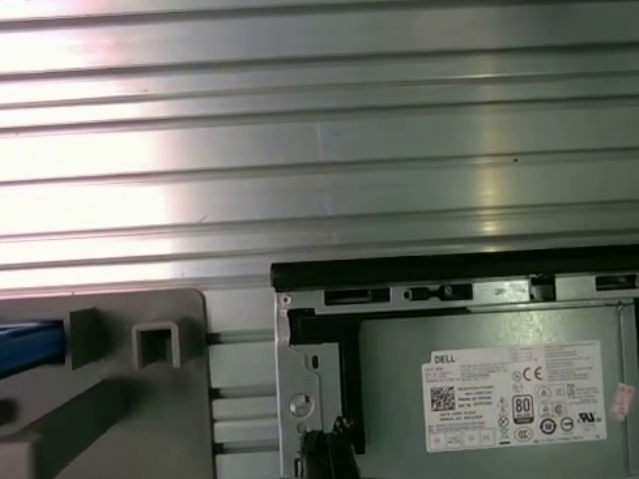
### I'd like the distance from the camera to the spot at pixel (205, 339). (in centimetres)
36.6cm

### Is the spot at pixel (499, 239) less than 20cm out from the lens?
no

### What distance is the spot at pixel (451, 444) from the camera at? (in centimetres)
21.8cm

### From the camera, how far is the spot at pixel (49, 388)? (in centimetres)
35.2cm

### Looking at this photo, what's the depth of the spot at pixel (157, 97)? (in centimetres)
37.6cm

